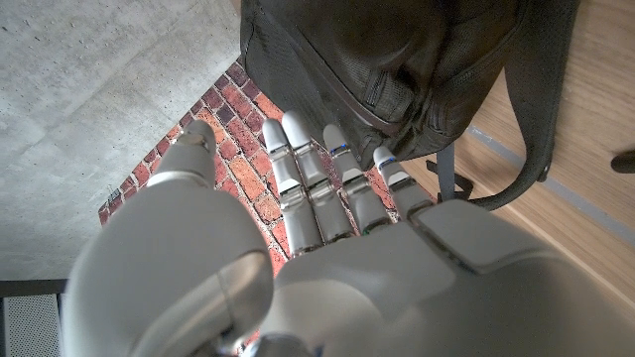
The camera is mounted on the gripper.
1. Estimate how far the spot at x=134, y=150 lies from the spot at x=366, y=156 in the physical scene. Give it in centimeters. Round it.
113
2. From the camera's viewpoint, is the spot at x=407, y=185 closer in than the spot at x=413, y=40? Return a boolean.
True
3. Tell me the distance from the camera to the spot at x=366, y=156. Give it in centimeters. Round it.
34
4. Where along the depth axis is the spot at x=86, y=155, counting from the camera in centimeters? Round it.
90
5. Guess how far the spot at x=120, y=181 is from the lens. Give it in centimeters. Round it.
106
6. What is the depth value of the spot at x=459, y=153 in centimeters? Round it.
38
